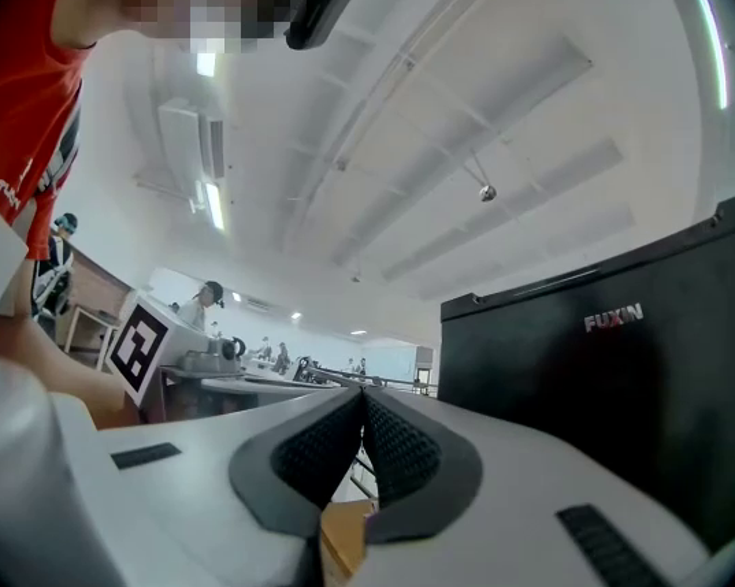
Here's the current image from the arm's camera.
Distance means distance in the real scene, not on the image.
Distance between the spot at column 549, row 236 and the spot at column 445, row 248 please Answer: 2.07 m
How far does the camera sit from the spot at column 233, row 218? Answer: 3.57 m
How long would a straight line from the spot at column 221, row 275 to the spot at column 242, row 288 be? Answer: 0.57 m
